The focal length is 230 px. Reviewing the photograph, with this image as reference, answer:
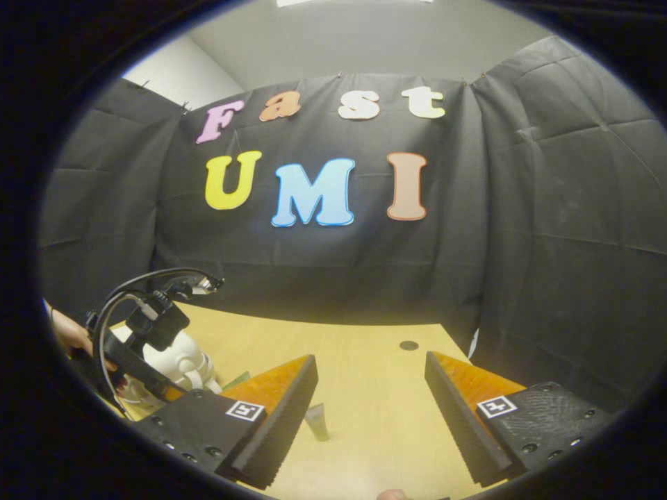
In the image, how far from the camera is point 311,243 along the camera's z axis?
2.749ft

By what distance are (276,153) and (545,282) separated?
1188 mm

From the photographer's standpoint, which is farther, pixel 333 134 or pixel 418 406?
pixel 333 134

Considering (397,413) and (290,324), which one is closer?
(397,413)

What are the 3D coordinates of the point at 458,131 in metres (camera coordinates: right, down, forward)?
(0.514, -0.603, 0.727)

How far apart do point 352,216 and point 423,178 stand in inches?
12.78

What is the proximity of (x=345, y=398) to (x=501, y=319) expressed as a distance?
643 millimetres

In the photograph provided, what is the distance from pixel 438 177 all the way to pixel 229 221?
904mm

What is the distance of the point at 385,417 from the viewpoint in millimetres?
287

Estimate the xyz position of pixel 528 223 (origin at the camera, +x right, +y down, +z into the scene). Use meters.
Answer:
(0.647, -0.109, 0.529)

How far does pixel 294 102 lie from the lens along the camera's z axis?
886 millimetres

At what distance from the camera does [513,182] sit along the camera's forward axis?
0.580m

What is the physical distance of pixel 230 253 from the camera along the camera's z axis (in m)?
0.905

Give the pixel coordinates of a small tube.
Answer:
(317, 422)

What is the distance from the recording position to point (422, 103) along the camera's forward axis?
77.6 cm

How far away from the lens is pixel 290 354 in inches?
20.65

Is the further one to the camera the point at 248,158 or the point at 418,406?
the point at 248,158

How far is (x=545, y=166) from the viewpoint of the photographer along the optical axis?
43.6 centimetres
